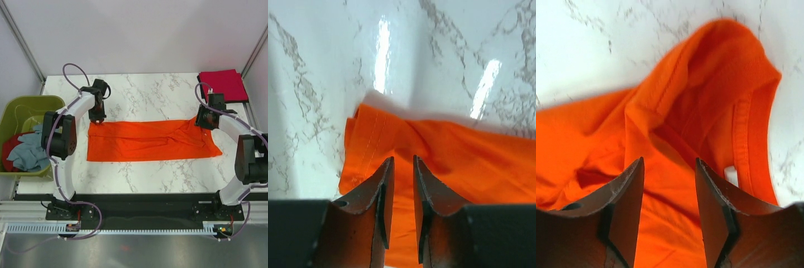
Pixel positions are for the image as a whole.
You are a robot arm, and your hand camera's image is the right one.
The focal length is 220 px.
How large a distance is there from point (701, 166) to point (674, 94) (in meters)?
0.052

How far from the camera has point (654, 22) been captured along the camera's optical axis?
0.170 metres

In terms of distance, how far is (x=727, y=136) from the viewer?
17.7cm

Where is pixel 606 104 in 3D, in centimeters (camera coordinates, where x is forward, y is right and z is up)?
(17.6, -5.1, 2.4)

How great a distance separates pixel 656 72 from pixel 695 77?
0.034 m

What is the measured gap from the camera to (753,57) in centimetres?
14.6

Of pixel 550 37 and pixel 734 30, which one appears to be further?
pixel 550 37

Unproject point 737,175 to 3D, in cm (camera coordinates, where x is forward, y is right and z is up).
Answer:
(18.3, 5.7, -3.5)

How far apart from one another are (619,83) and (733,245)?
0.161 metres

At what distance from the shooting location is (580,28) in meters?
0.183

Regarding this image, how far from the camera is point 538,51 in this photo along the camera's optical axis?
0.197 meters

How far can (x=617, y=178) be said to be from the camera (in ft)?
0.357

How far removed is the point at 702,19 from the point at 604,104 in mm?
100

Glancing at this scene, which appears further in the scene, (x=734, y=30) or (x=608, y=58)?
(x=608, y=58)

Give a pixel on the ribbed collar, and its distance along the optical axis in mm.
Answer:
(741, 131), 175 mm

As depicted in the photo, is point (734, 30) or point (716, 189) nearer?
point (716, 189)

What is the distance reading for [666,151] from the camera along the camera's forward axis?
0.524 ft

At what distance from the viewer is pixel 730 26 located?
0.146m
